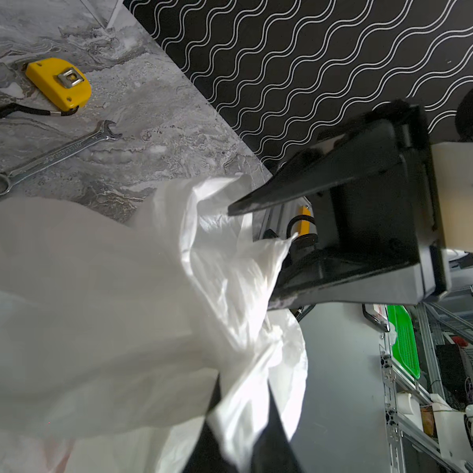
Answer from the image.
The correct sideways move for the gripper to avoid the tape measure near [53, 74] is to the right.
Gripper direction (vertical, image) to get closer to the tape measure: up.
